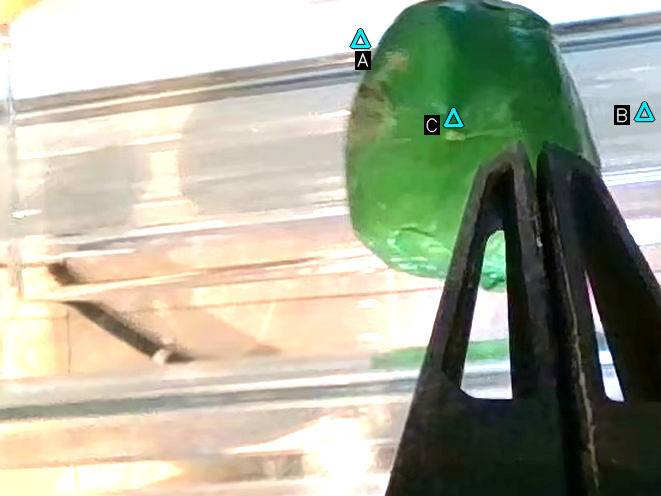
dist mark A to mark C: 6.9 inches
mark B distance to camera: 11.5 inches
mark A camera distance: 12.4 inches
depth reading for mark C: 5.9 inches
